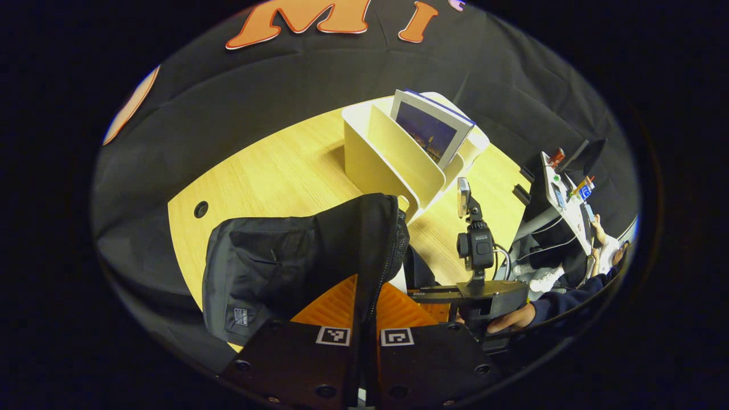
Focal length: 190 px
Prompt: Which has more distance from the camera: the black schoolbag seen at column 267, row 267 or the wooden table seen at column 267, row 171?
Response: the wooden table

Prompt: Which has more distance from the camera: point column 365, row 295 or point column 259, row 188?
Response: point column 259, row 188

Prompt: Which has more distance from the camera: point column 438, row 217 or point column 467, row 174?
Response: point column 467, row 174

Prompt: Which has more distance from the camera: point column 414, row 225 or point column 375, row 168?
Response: point column 414, row 225

